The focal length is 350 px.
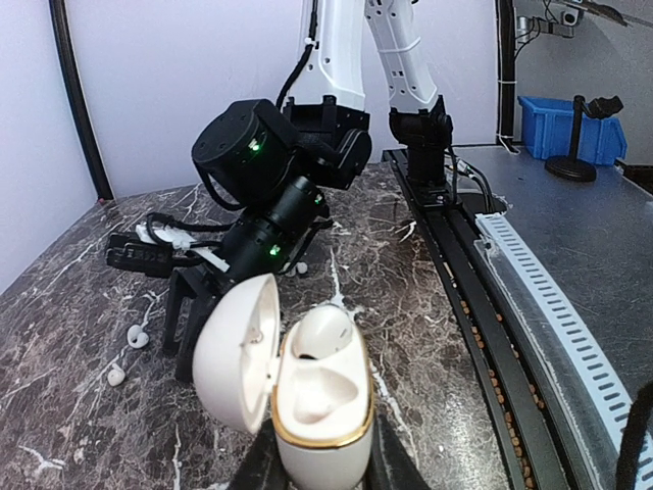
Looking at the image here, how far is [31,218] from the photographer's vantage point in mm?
564

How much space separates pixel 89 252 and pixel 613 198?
0.93 metres

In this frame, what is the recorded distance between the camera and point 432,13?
0.59 meters

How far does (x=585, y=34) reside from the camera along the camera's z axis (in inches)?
27.14

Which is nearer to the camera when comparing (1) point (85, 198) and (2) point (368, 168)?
(2) point (368, 168)

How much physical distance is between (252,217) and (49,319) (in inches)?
13.61

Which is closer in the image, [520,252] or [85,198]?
[520,252]

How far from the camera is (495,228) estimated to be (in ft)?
1.40

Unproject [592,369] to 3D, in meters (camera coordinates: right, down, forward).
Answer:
(0.232, 0.103, 0.220)

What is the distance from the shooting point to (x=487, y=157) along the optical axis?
65.8cm

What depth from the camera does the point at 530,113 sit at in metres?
0.62

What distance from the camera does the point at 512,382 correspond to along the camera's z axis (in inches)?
9.30

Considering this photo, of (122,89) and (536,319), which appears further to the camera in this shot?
(122,89)

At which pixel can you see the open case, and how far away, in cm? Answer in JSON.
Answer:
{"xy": [316, 403], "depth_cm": 7.2}

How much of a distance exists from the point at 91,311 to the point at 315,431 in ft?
1.43

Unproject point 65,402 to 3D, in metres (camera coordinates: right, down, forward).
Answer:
(-0.247, 0.153, 0.258)

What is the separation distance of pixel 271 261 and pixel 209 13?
0.63 m

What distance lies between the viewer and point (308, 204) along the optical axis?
29.4cm
